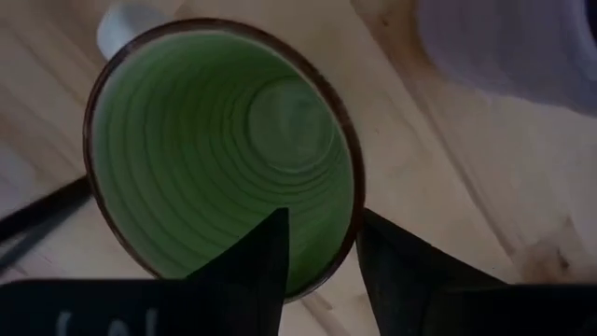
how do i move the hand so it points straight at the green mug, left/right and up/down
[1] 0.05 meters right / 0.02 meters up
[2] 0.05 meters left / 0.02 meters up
2
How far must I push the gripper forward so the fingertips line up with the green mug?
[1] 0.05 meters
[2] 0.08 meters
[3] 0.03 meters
1
